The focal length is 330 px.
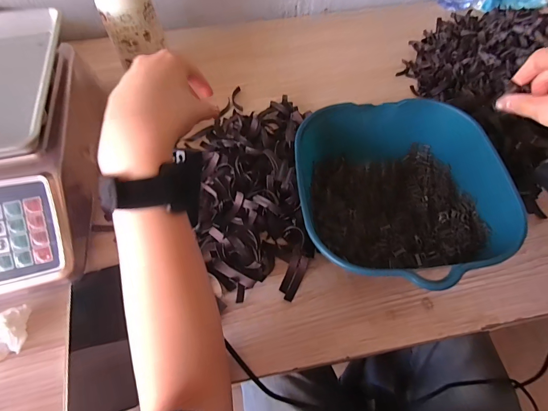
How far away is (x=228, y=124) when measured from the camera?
1.565 feet

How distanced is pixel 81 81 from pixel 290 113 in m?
0.317

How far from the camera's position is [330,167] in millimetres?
411

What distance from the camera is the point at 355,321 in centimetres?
33.9

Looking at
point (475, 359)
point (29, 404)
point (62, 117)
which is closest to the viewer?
point (29, 404)

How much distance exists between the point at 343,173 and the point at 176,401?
303 mm

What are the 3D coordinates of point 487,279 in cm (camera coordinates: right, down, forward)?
(23.6, 8.1, 35.5)

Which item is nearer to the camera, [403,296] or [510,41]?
[403,296]

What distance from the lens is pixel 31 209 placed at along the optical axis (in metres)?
0.347

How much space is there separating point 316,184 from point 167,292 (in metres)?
0.220

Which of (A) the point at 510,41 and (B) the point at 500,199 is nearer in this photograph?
(B) the point at 500,199

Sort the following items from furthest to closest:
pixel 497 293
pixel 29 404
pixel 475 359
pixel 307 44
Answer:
pixel 307 44 > pixel 475 359 > pixel 497 293 > pixel 29 404

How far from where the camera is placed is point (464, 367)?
469mm

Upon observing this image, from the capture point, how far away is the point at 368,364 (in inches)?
27.09

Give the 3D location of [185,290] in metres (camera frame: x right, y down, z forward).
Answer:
(-0.065, 0.064, 0.246)

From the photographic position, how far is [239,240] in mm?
365

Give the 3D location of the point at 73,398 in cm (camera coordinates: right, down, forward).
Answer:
(-18.8, 18.1, 31.3)

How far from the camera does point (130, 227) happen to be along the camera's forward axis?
0.229m

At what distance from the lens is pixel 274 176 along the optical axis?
0.407m

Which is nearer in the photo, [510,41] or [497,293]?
[497,293]

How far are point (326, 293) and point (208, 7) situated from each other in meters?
0.569

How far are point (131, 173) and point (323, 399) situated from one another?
42.6 centimetres

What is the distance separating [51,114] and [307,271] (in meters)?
0.344
